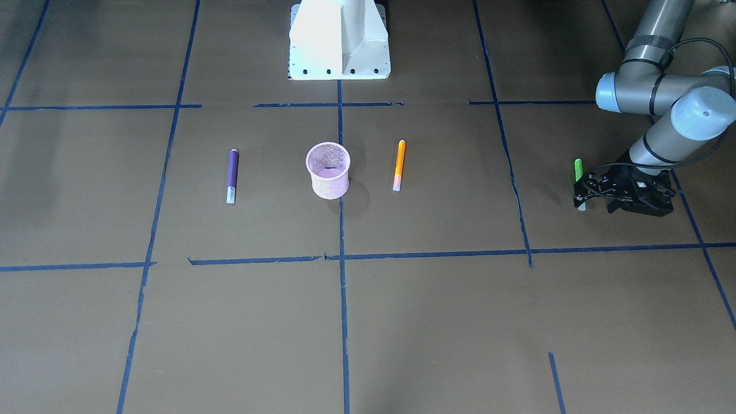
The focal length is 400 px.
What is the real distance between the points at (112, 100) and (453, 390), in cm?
101.7
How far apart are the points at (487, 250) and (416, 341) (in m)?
0.25
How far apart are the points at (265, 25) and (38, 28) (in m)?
0.59
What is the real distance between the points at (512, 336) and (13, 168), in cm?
113.2
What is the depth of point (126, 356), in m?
0.74
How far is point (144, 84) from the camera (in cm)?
99.5
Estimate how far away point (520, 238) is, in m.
0.88
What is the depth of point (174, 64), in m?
1.03
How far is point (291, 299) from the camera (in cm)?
79.9
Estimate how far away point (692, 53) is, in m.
1.13
